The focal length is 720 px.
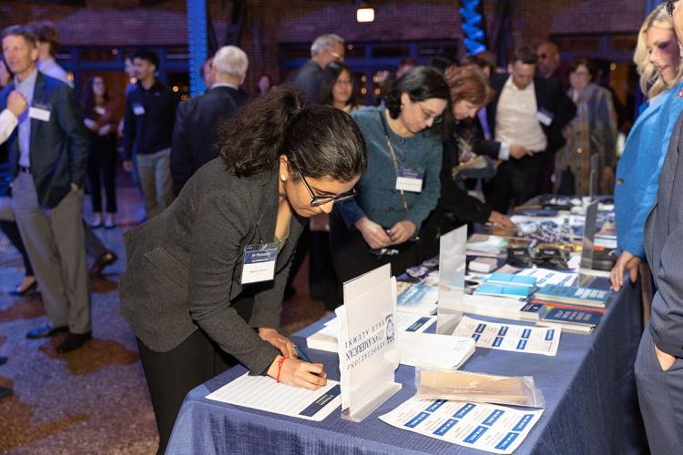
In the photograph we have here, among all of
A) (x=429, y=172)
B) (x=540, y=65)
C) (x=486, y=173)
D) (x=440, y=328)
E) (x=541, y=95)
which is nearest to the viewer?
(x=440, y=328)

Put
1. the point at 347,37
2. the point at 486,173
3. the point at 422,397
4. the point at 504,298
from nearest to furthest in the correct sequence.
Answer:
the point at 422,397 < the point at 504,298 < the point at 486,173 < the point at 347,37

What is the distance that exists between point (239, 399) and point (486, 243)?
5.53 feet

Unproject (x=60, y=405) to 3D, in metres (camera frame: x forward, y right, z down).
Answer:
(3.01, -1.18, 0.75)

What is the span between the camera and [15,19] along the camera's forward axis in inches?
485

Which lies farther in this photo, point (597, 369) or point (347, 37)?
point (347, 37)

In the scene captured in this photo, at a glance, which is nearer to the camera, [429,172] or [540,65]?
[429,172]

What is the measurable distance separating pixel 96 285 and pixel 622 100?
8.87 meters

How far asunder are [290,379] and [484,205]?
197 cm

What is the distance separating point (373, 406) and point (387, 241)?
1294mm

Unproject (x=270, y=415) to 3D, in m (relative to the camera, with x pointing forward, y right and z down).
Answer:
(1.43, -0.14, 0.38)

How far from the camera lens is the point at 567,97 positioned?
524 centimetres

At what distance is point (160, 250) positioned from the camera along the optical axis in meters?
1.69

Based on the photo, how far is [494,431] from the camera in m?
1.34

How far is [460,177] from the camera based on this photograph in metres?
3.63

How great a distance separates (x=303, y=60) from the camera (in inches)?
470

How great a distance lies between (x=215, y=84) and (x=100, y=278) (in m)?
1.82

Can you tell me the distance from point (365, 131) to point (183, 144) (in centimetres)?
161

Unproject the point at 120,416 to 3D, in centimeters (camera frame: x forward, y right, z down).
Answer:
(290, -89, 77)

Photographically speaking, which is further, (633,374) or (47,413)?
(47,413)

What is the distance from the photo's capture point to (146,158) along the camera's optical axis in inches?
224

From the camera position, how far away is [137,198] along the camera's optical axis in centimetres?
878

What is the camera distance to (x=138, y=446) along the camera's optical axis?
265 cm
